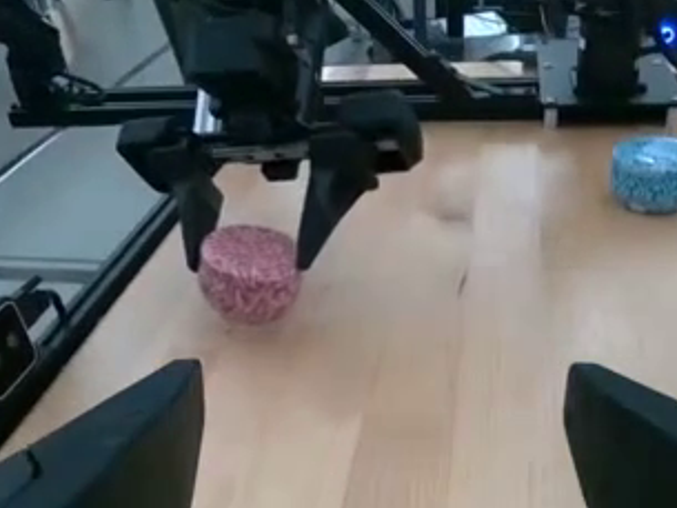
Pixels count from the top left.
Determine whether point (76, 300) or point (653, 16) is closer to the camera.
The nearer one is point (76, 300).
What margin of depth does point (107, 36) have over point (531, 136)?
3337 mm, approximately.
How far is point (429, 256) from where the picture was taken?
Maybe 496 mm.
